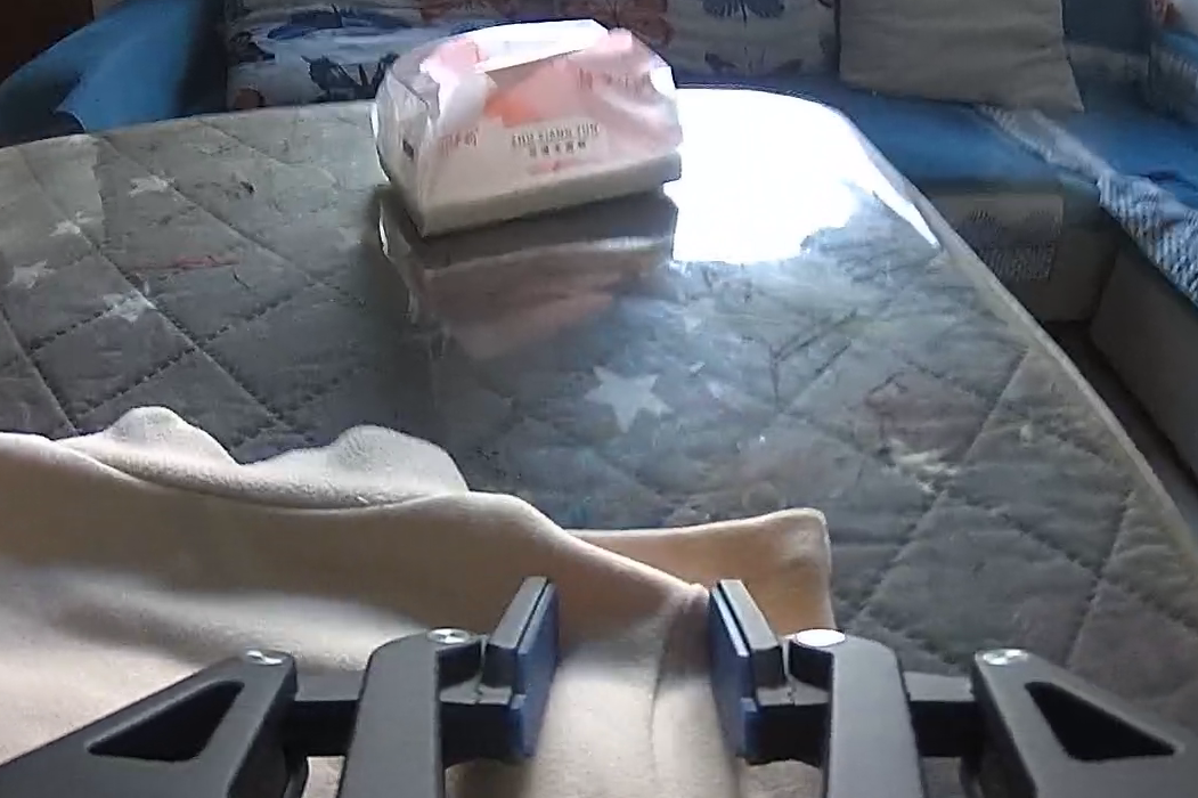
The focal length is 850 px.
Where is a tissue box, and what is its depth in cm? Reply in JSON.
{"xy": [513, 119], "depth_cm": 32.6}
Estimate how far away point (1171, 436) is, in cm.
126.3
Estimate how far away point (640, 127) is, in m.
0.350
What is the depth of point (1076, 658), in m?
0.183
